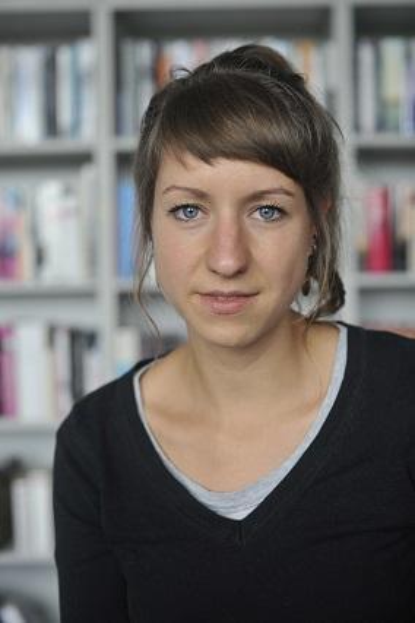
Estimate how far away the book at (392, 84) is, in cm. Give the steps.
Endpoints: (392, 37), (392, 132)
True size ≈ 22.5 cm
Size in pixels = 132 - 37 = 95 px
Focal length ≈ 860 px
Distance from the camera = focal length × true size / size in pixels = 860 × 22.5 / 95 = 203.7 cm
